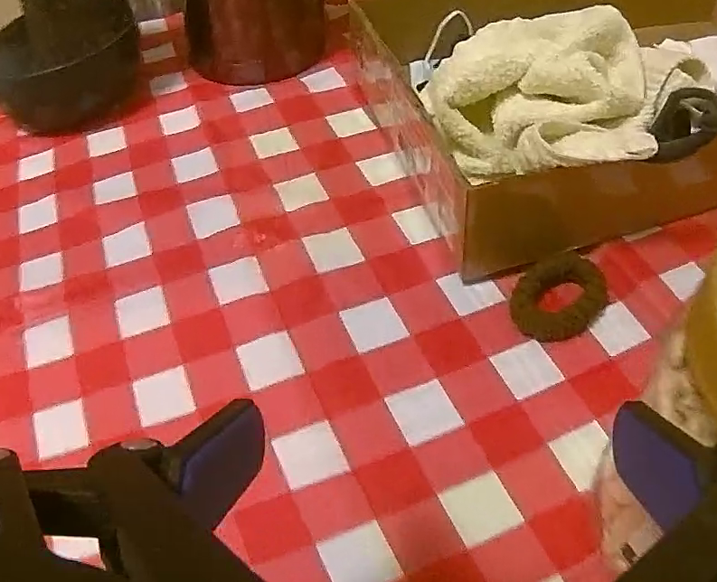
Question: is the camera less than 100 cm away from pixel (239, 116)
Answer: Yes

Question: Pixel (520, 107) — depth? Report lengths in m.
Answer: 0.344 m

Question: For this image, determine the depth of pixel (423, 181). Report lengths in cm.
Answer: 35.9 cm

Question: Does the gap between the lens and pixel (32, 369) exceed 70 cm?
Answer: No

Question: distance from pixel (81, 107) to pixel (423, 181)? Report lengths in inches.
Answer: 10.2 in

